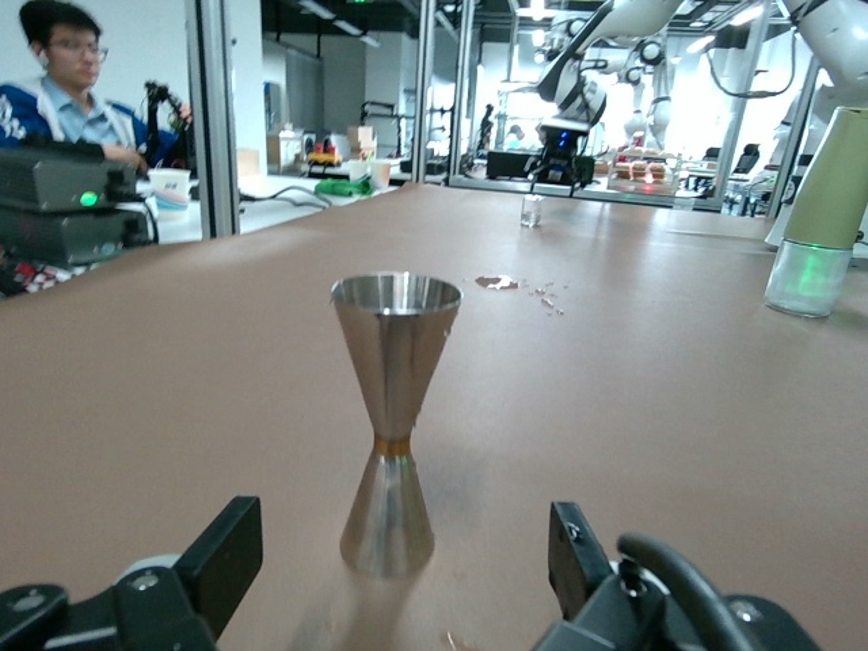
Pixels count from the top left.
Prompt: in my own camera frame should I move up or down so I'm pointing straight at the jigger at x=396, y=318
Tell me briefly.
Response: Go up to aim at the jigger.

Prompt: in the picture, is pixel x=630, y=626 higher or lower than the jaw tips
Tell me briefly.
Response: In the picture, pixel x=630, y=626 appears lower than the jaw tips.

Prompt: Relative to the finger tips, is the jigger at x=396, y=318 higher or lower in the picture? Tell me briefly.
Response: In the picture, the jigger at x=396, y=318 appears higher than the finger tips.

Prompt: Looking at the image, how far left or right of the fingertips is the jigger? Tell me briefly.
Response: 0.3 centimetres left, roughly.

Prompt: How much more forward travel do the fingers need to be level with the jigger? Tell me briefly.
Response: 1.2 centimetres along the approach axis.

